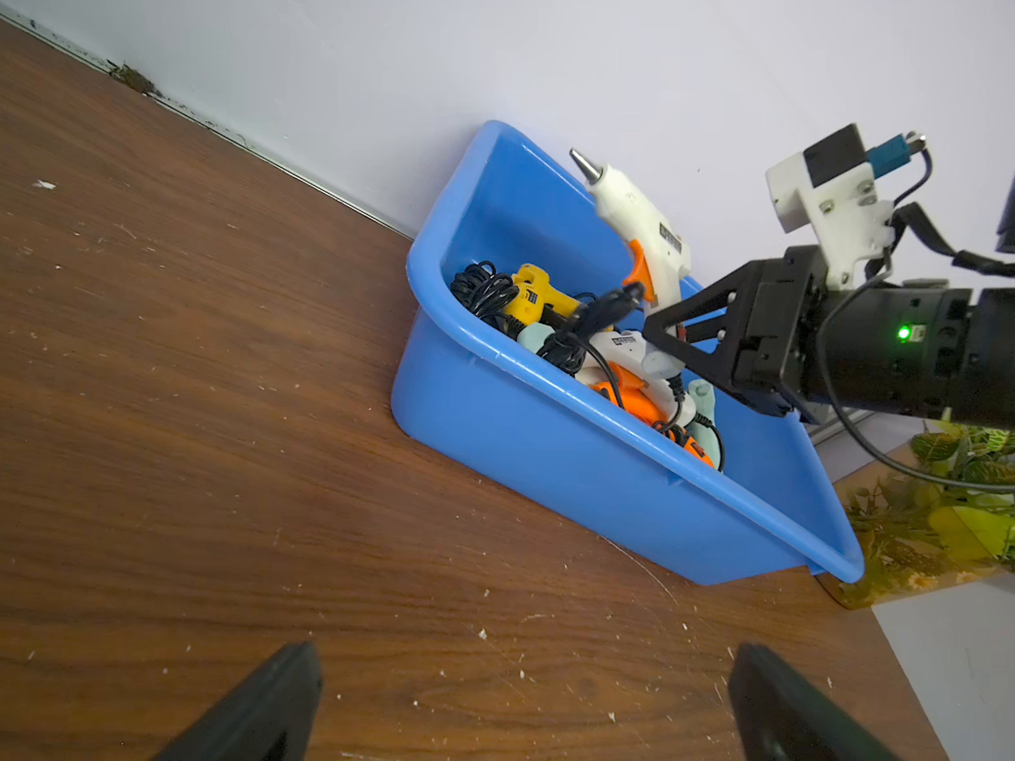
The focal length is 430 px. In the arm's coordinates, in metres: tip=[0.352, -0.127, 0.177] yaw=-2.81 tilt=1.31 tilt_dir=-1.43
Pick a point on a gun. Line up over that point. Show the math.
Gun: at (634, 214)
Where the gripper would land: (309, 757)
Error right in the image ~ 0.076 m
Error up in the image ~ 0.252 m
Image right, in the arm's axes = (cos(yaw), sin(yaw)) = (cos(-2.81), sin(-2.81)) = (-0.946, -0.326)
Image up, in the arm's axes = (-sin(yaw), cos(yaw)) = (0.326, -0.946)
Move = error right * image right + error up * image up = 0.076 * (-0.946, -0.326) + 0.252 * (0.326, -0.946) = (0.010, -0.263) m
Target = tip + move = (0.352, -0.127) + (0.010, -0.263) = (0.362, -0.390) m
Distance to move = sqrt(0.010**2 + (-0.263)**2) = 0.263 m
Lined up before moving (within 0.02 m)? 0.263 >= 0.02, so no
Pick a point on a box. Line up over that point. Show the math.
Box: at (566, 443)
Where the gripper would land: (309, 757)
Error right in the image ~ 0.087 m
Error up in the image ~ 0.143 m
Image right, in the arm's axes = (cos(yaw), sin(yaw)) = (cos(-2.81), sin(-2.81)) = (-0.946, -0.326)
Image up, in the arm's axes = (-sin(yaw), cos(yaw)) = (0.326, -0.946)
Move = error right * image right + error up * image up = 0.087 * (-0.946, -0.326) + 0.143 * (0.326, -0.946) = (-0.036, -0.164) m
Target = tip + move = (0.352, -0.127) + (-0.036, -0.164) = (0.316, -0.291) m
Distance to move = sqrt((-0.036)**2 + (-0.164)**2) = 0.168 m
Lined up before moving (within 0.02 m)? 0.168 >= 0.02, so no
